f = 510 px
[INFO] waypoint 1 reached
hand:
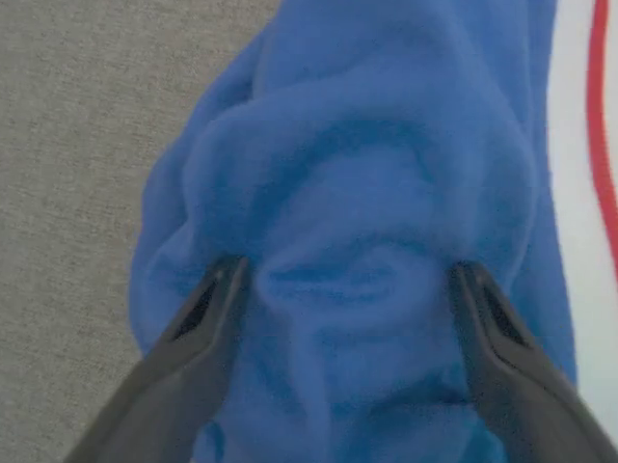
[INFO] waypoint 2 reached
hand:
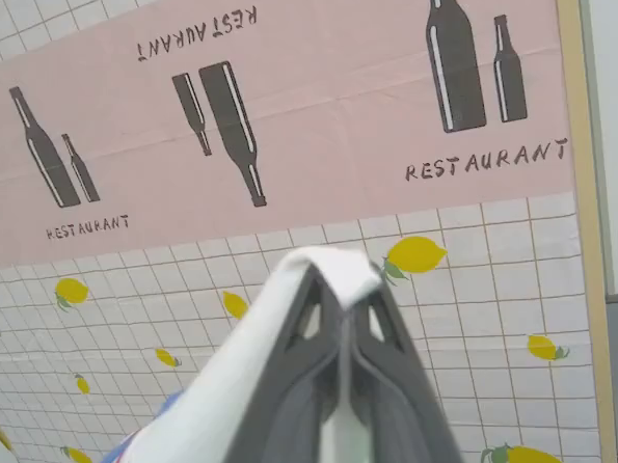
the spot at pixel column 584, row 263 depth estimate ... 561 mm
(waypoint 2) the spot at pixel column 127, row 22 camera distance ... 629 mm
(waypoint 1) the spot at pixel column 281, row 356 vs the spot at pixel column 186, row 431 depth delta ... 21 mm
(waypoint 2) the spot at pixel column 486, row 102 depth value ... 529 mm
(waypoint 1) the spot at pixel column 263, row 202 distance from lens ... 103 mm
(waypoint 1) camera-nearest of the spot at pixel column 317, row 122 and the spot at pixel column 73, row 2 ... The spot at pixel column 317, row 122
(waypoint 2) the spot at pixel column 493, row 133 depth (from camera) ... 540 mm
